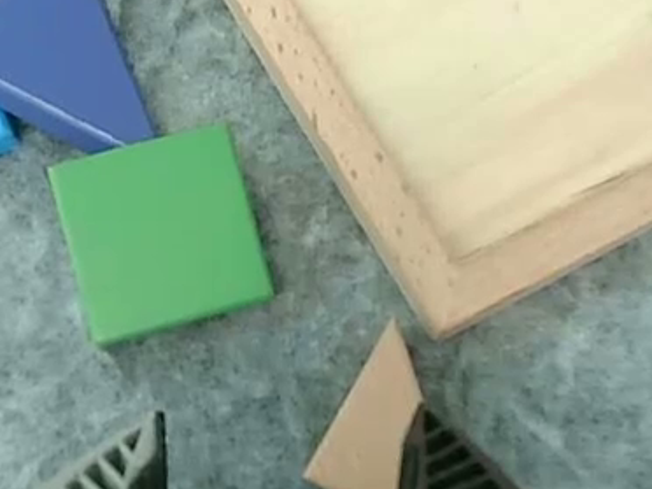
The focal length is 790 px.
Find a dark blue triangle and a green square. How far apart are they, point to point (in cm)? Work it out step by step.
Dark blue triangle: pixel (51, 48), depth: about 14.5 cm
Green square: pixel (162, 233), depth: about 13.1 cm
Difference in the image plane: about 4.1 cm
Depth difference = 14.5 - 13.1 = 1.4 cm
Distance = sqrt(difference in the image plane^2 + depth difference^2) = sqrt(4.1^2 + 1.4^2) = 4.3 cm
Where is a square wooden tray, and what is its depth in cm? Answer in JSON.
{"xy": [356, 144], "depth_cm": 14.3}
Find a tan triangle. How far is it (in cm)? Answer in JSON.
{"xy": [370, 432], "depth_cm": 13.4}
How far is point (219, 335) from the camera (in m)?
0.14
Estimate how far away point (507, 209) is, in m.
0.14
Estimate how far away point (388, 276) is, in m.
0.15
